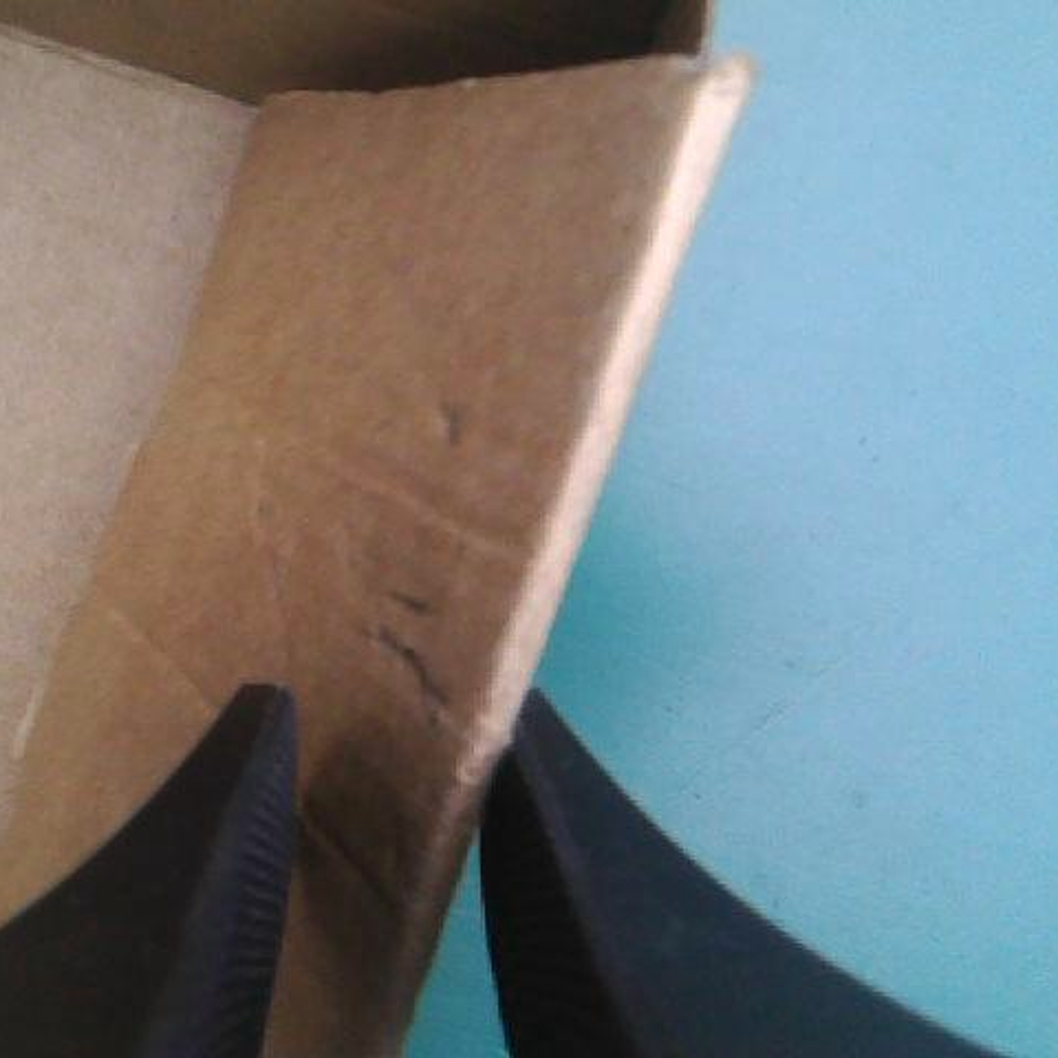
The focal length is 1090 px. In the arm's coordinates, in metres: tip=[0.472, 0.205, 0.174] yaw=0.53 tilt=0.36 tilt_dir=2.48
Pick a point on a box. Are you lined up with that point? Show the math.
Box: pixel (117, 391)
Spot straight below the gripper: (388, 764)
Gap right in the image ≈ -0.062 m
Gap up in the image ≈ 0.046 m
Image right, in the arm's axes = (cos(yaw), sin(yaw)) = (cos(0.53), sin(0.53)) = (0.863, 0.506)
Image up, in the arm's axes = (-sin(yaw), cos(yaw)) = (-0.506, 0.863)
Move = gap right * image right + gap up * image up = -0.062 * (0.863, 0.506) + 0.046 * (-0.506, 0.863) = (-0.077, 0.008) m
New position = tip + move = (0.472, 0.205) + (-0.077, 0.008) = (0.395, 0.213) m
Length of the move = sqrt((-0.077)^2 + 0.008^2) = 0.077 m
Lined up (within 0.02 m)? 0.077 >= 0.02, so no
